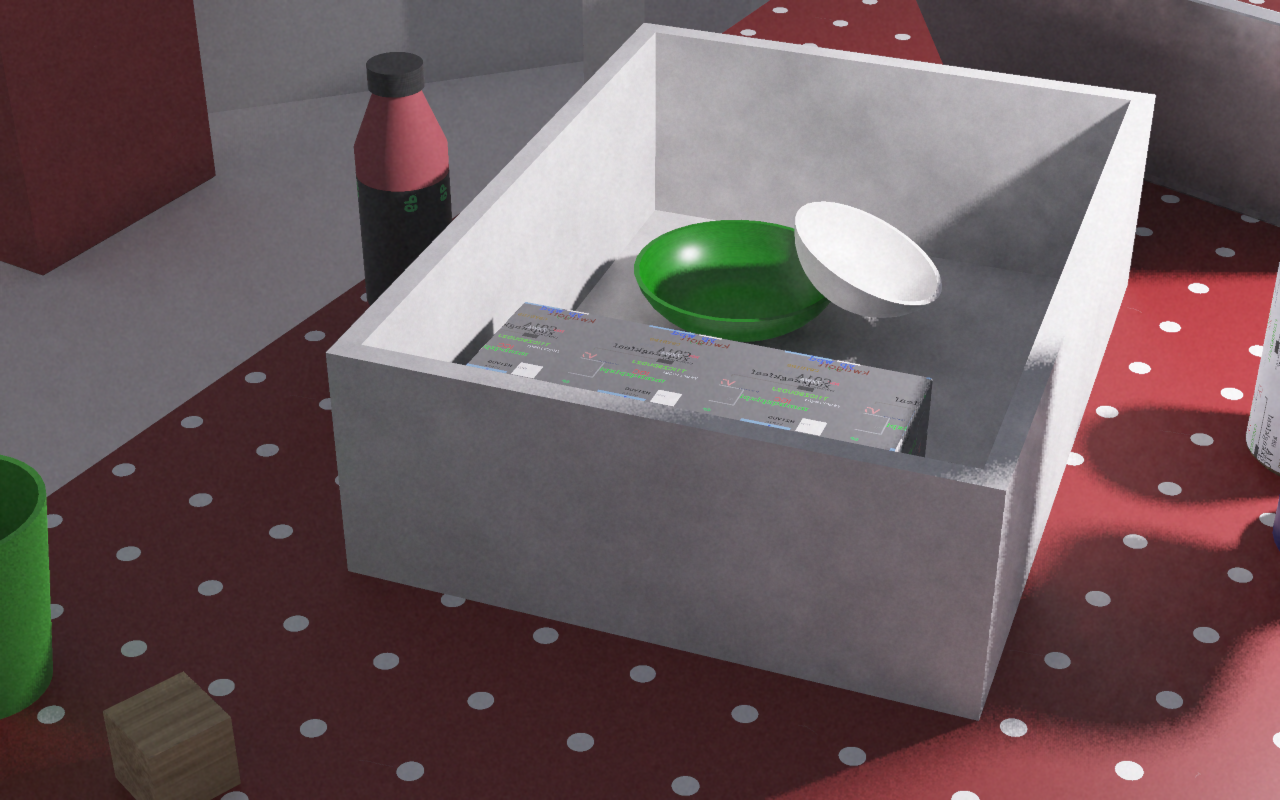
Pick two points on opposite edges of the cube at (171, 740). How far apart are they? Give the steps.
Physical size: about 5.1 cm
Opposite edges: (111, 752), (232, 728)
Size in pixels = sqrt((232 - 111)^2 + (752 - 728)^2) = 123 px
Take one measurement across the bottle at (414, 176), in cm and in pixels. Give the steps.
Physical size: about 5.0 cm
Opposite edges: (356, 181), (449, 174)
Size in pixels = sqrt((449 - 356)^2 + (181 - 174)^2) = 93 px
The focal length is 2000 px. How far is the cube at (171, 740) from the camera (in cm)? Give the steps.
Distance from the camera = focal length * physical size / size in pixels = 2000 * 5.1 / 123 = 82.9 cm
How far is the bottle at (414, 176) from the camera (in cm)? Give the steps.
Distance from the camera = focal length * physical size / size in pixels = 2000 * 5.0 / 93 = 107.5 cm
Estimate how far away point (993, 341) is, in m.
1.108
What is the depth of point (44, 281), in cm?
293.7
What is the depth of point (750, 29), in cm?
149.2
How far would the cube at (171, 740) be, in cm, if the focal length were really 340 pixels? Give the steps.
Distance from the camera = focal length * physical size / size in pixels = 340 * 5.1 / 123 = 14.1 cm
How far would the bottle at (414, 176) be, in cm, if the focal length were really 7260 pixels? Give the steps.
Distance from the camera = focal length * physical size / size in pixels = 7260 * 5.0 / 93 = 390.3 cm
